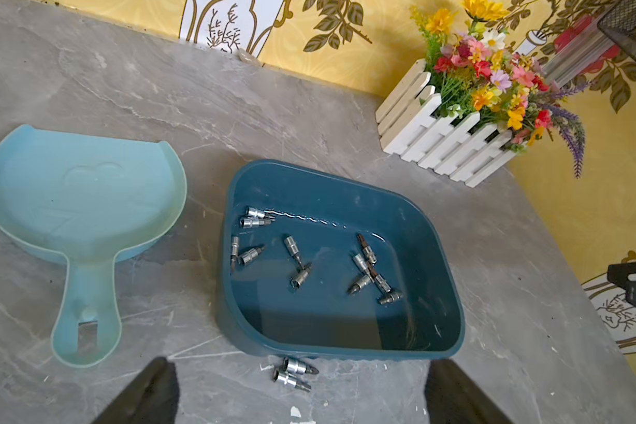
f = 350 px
Q1. How far is the dark teal storage box near <313, 321> laterally from where the fingertips are, in cm? Answer in JSON. Use signs: + is right.
A1. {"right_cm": 1.6}

Q2. Where does the light blue dustpan near <85, 197> sit, left or right, with respect to the gripper? Answer in JSON.
A2. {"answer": "left"}

Q3. What's the along-axis gap between the gripper tips and the dark teal storage box near <313, 321>, in cm? Answer in JSON.
A3. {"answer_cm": 18.2}

Q4. Distance the end effector must still advance to come level with the light blue dustpan near <85, 197>, in cm? Answer in JSON.
A4. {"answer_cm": 20.2}

